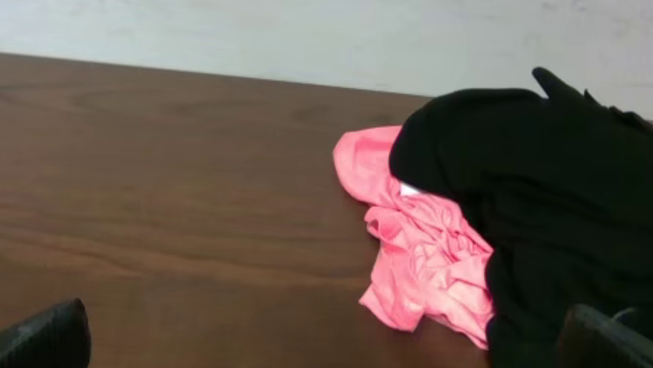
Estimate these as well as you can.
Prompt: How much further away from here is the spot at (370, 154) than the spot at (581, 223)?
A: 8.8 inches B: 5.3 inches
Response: B

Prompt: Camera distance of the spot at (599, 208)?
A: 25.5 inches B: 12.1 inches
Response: B

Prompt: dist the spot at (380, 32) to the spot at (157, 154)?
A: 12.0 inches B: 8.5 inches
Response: A

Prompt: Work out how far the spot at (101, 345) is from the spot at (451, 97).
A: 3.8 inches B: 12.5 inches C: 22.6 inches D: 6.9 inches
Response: B

